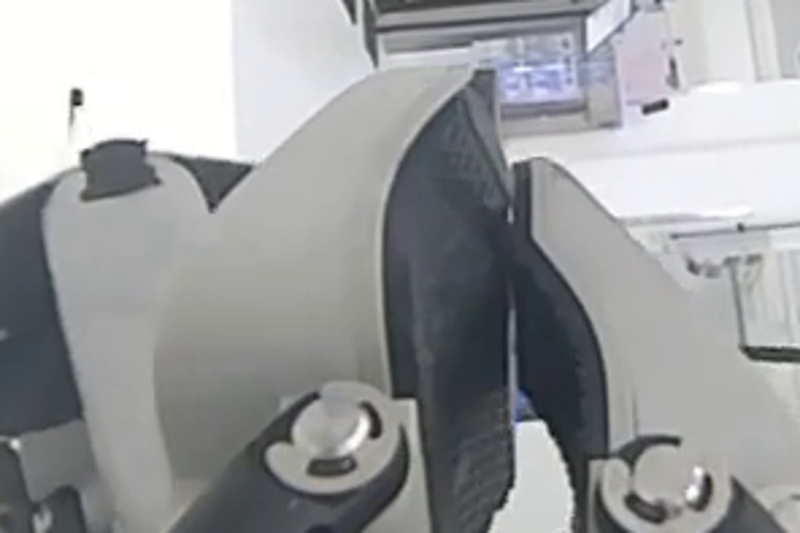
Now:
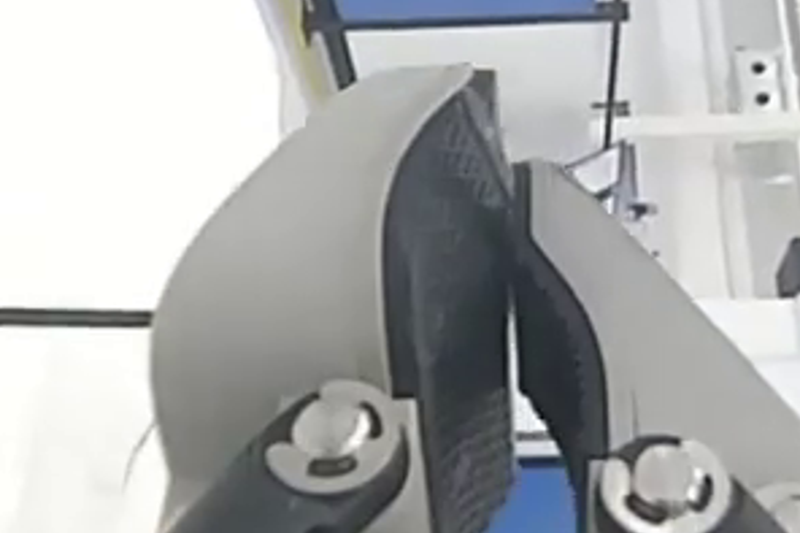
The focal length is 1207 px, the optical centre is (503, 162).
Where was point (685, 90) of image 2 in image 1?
out of view
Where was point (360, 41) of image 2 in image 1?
out of view
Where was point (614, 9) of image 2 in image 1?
out of view
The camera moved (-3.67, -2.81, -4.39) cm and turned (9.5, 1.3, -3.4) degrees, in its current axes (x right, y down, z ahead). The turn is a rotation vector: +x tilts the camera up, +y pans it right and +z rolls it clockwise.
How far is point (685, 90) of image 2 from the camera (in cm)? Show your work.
In image 1: out of view, so can't triangulate
Depth by eye ≈ 586.4 cm
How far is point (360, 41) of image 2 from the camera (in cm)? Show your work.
In image 1: out of view, so can't triangulate
Depth by eye ≈ 381.7 cm
